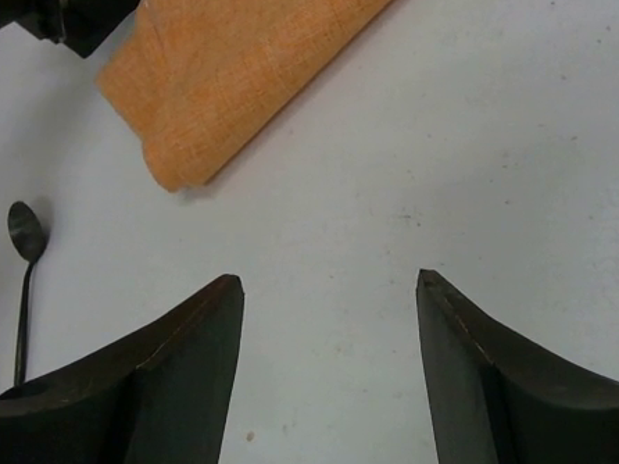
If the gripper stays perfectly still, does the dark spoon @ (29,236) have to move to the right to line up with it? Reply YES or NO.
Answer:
YES
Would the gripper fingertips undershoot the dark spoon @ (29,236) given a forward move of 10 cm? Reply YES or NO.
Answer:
YES
